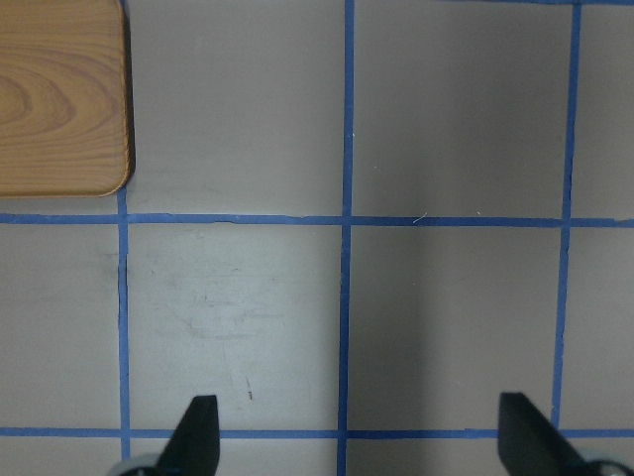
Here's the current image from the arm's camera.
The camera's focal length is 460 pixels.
> Less than 40 cm between the lens and the surface at (123, 318)? Write 1 for yes and 0 for no.
0
> The surface at (434, 99) — depth?
approximately 49.3 cm
> Work out how far the surface at (335, 229) is from the camera's viewpoint.
approximately 50.0 cm
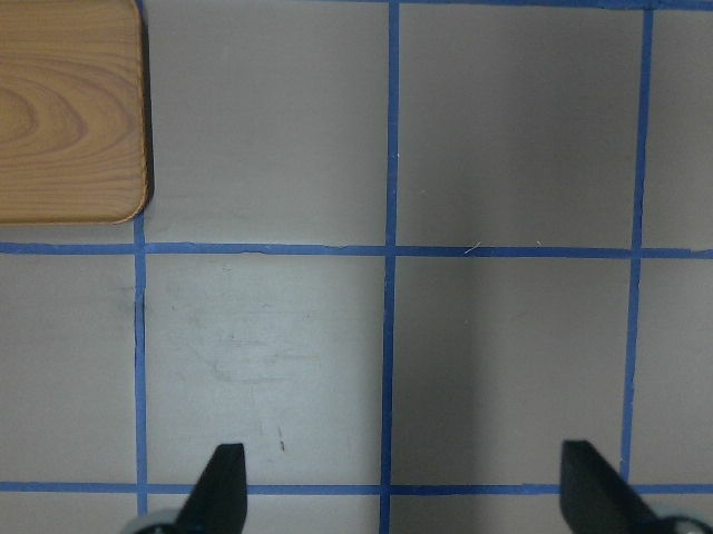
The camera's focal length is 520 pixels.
> Less than 30 cm between the lens and the surface at (681, 399)? Write 1 for yes and 0 for no.
0
> The surface at (411, 317) — depth?
approximately 50.6 cm
> Work out how far the surface at (531, 148) is from the camera's viewpoint.
approximately 49.8 cm
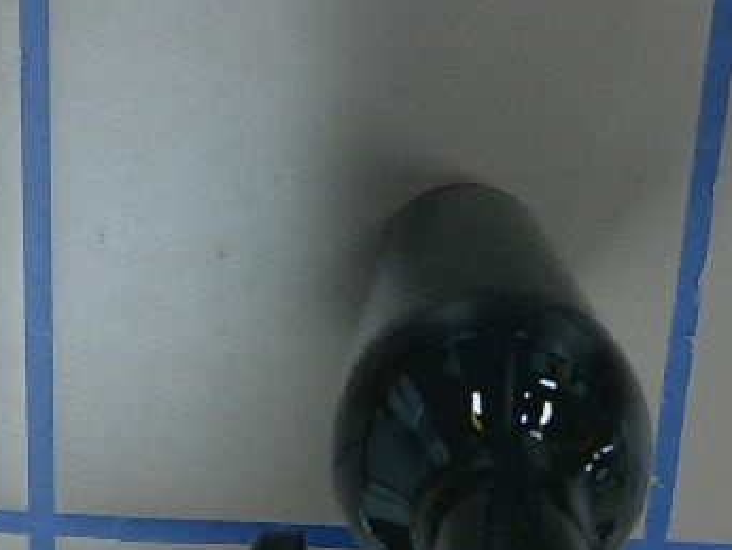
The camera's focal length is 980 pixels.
> Less than 50 cm between the lens and the surface at (310, 262)? Write 1 for yes and 0 for no.
1
> The surface at (28, 32) — depth?
approximately 35.0 cm
> Work out how far the surface at (444, 181) is from the camera's viewpoint.
approximately 35.7 cm
